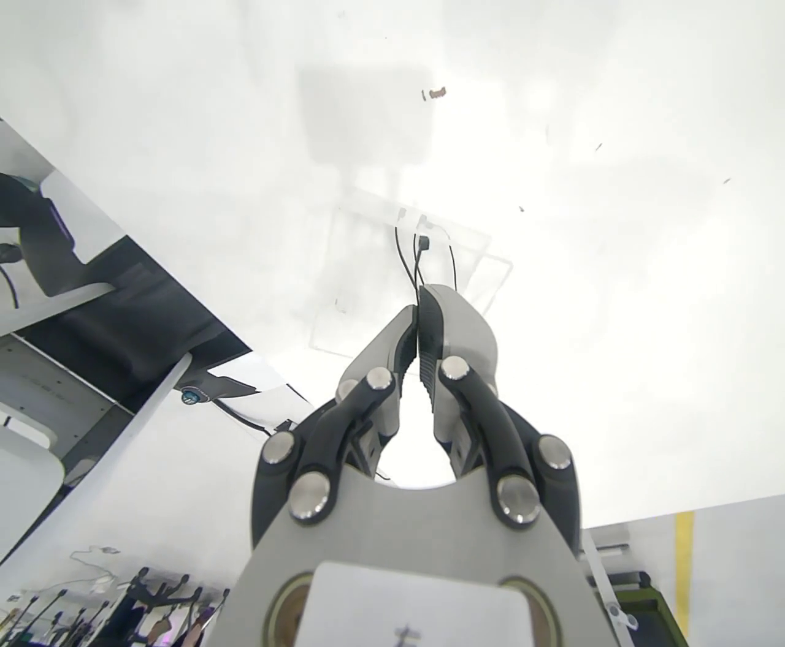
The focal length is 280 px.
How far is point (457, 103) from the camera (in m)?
0.14
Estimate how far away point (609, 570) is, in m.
1.87
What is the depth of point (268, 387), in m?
0.72
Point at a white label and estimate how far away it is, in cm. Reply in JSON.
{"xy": [356, 605], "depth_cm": 4.3}
